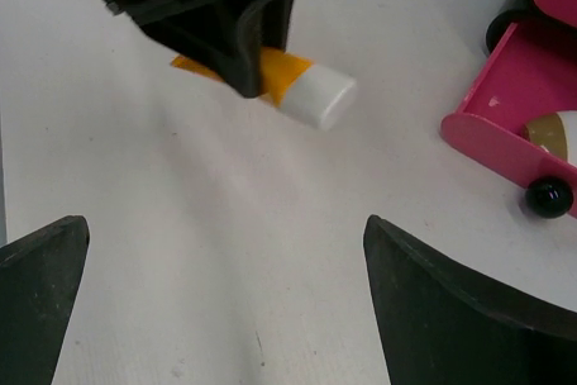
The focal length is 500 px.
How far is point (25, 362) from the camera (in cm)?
11.0
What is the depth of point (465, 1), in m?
0.465
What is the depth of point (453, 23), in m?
0.453
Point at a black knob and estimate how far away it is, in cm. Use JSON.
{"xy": [551, 199], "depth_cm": 34.1}
